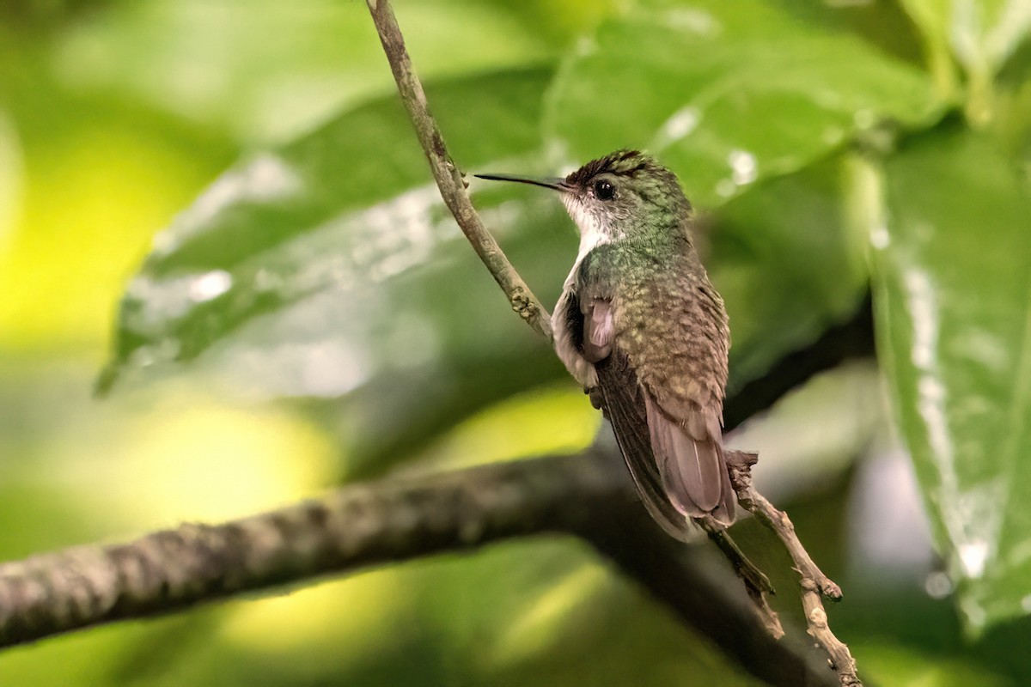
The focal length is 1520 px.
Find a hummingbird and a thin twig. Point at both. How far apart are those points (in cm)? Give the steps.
Hummingbird: pixel (645, 331), depth ≈ 29.6 cm
Thin twig: pixel (747, 576), depth ≈ 26.8 cm
Difference across the image ≈ 4.6 cm
Depth difference = 29.6 - 26.8 = 2.8 cm
Distance = √(difference across the image² + depth difference²) = √(4.6² + 2.8²) = 5.4 cm
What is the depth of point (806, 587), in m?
0.263
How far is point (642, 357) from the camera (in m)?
0.293
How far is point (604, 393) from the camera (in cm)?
29.0
